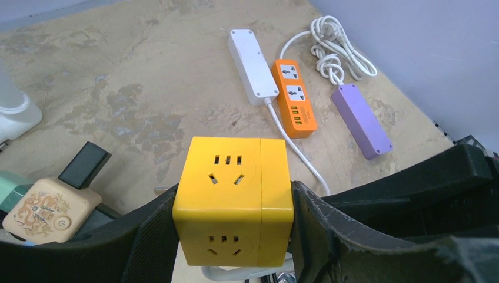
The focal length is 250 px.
distance from the white power strip seen at [253, 66] to the yellow cube socket seen at [232, 197] is roughly 38.5 cm
The yellow cube socket has a depth from the camera of 12.4 cm.
The span of the yellow cube socket from edge to edge is 5.7 cm.
